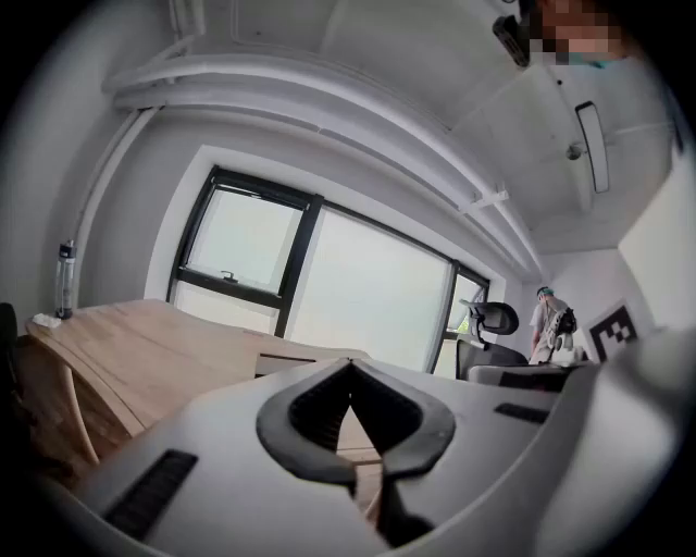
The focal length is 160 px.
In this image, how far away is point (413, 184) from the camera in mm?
1154

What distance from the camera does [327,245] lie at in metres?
1.369

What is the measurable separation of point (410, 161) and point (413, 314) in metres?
1.405

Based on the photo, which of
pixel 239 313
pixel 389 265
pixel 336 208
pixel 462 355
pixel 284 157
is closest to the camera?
pixel 462 355

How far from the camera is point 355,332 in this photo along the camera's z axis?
4.724 ft

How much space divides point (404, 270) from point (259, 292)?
4.357 feet

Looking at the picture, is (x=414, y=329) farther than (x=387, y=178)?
Yes

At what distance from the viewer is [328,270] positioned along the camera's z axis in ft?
4.498

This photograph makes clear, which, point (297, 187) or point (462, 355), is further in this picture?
point (297, 187)

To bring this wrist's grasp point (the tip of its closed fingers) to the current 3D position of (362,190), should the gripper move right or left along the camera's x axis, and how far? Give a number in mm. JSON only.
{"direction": "right", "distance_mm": 102}

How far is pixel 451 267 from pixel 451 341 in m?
0.945

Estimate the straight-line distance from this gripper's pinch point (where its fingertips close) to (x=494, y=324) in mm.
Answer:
839

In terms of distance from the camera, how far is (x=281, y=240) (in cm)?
124.2

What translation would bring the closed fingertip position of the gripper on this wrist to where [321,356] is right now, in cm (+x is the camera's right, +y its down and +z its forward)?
(-14.1, 34.9, 68.1)

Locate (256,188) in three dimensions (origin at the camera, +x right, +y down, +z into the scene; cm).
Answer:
(-72.8, -71.6, 112.0)

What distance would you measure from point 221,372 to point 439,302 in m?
2.026

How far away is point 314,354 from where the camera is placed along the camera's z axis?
0.797 meters

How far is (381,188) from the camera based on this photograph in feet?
3.731

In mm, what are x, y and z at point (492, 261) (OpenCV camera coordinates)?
(1780, -204, 1630)

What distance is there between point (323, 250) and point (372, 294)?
591mm

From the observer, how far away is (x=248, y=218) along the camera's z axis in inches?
45.27

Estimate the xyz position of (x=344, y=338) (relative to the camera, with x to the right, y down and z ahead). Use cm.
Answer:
(-2.7, 54.1, 140.8)

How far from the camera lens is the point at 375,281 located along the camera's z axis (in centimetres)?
150.6

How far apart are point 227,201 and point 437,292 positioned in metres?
2.265

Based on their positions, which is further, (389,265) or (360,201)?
(389,265)

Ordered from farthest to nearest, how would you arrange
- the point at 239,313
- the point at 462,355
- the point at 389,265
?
1. the point at 389,265
2. the point at 239,313
3. the point at 462,355

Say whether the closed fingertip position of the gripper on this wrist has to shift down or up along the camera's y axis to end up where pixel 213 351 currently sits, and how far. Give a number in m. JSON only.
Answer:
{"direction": "down", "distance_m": 0.228}
